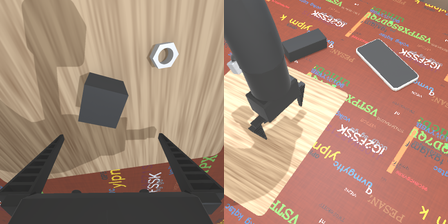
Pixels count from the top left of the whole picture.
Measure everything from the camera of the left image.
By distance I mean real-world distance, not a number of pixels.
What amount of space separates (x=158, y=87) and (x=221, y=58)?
0.052 m

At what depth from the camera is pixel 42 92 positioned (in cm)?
10.6

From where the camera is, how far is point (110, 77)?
10.2cm

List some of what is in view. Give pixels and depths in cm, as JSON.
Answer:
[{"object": "block", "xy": [102, 101], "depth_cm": 8.1}, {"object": "nut", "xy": [170, 56], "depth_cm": 9.1}]

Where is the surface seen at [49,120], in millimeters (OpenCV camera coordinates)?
(-64, 9, 123)

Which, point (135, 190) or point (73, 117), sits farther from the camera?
point (135, 190)

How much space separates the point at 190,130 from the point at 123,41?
0.120 metres

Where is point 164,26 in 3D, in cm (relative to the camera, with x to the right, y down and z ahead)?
(3.7, -6.0, 8.4)

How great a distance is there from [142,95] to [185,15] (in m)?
0.062

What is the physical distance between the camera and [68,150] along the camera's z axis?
0.488 feet

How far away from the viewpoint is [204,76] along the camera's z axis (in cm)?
10.4

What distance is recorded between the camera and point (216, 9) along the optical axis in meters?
0.080

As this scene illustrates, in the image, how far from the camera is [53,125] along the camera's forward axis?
126 mm

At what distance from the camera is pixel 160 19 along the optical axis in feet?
0.268

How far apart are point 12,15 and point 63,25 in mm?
31

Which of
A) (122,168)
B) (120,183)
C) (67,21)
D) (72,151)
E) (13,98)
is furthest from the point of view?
(120,183)

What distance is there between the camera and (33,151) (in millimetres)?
147

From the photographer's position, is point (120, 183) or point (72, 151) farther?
point (120, 183)
